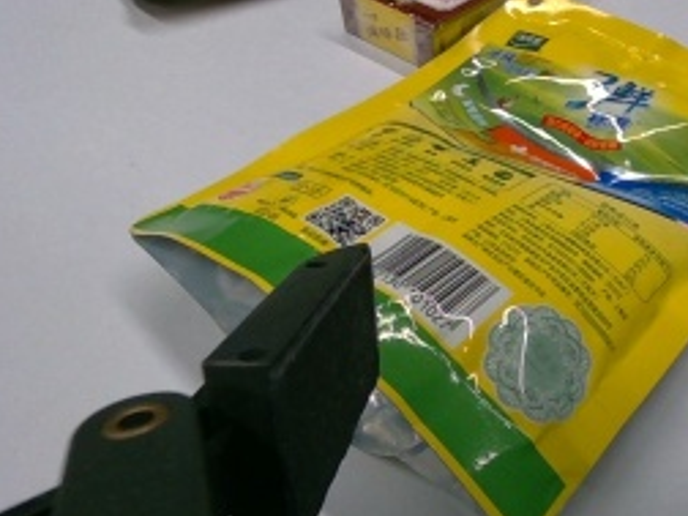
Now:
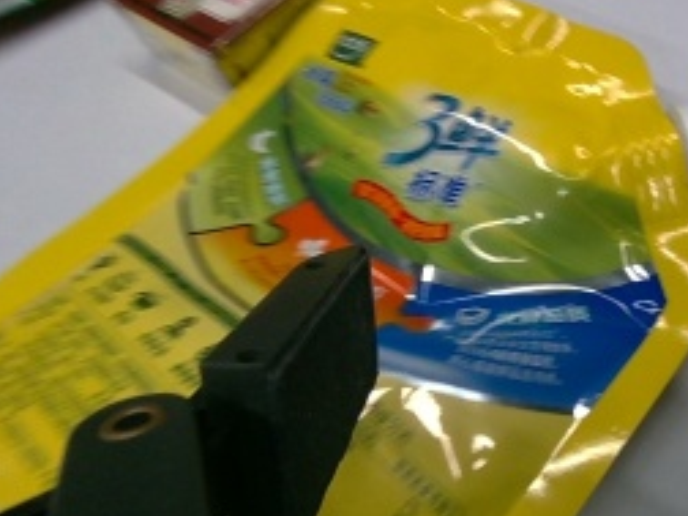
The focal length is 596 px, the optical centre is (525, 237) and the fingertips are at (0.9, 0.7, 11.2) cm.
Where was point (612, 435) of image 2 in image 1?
out of view
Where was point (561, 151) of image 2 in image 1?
out of view
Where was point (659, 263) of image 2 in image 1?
out of view
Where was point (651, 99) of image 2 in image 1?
out of view
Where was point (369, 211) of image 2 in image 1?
[557, 133]
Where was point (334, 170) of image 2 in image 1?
[525, 109]
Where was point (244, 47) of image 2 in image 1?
[448, 30]
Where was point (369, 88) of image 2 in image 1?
[548, 64]
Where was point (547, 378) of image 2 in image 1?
out of view
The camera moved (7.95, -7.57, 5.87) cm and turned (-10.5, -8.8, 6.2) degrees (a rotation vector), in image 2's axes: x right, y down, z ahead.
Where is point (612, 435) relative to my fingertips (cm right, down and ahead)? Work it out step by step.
Same point in image 1: out of view, so can't triangulate
Estimated depth ~ 12.0 cm
Right of the camera = (x - centre x) * depth / focal length = (612 - 525) * 12.0 / 596 = 1.8 cm
Down from the camera = (y - centre y) * depth / focal length = (435 - 237) * 12.0 / 596 = 4.0 cm
Offset = (right, down, depth) - fingertips = (1.8, 4.0, 12.0) - (0.9, 0.7, 11.2) = (0.9, 3.3, 0.8) cm
Between the fingers? no
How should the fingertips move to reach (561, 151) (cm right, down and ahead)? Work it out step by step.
Same point in image 1: out of view, so can't triangulate
Estimated depth ~ 14.6 cm
Right of the camera = (x - centre x) * depth / focal length = (561 - 525) * 14.6 / 596 = 0.9 cm
Down from the camera = (y - centre y) * depth / focal length = (151 - 237) * 14.6 / 596 = -2.1 cm
Offset = (right, down, depth) - fingertips = (0.9, -2.1, 14.6) - (0.9, 0.7, 11.2) = (0.0, -2.8, 3.4) cm
Between the fingers? no
